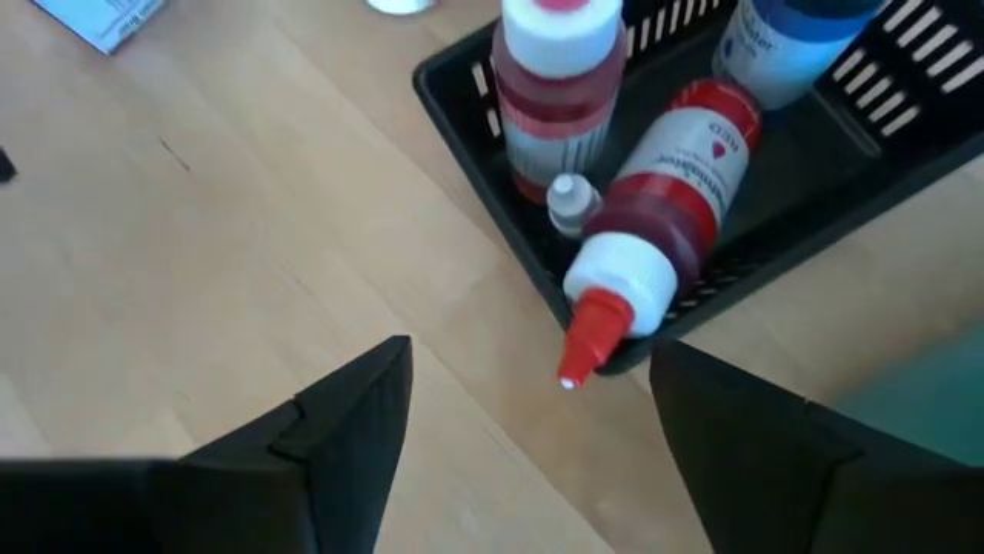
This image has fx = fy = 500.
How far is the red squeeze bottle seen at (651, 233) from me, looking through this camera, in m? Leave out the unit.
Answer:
0.134
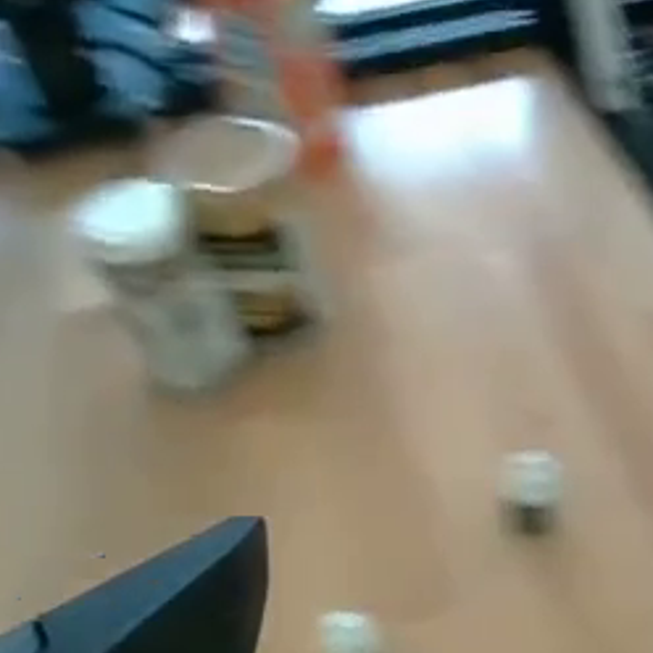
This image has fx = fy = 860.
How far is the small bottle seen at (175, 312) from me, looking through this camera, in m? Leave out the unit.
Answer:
0.407
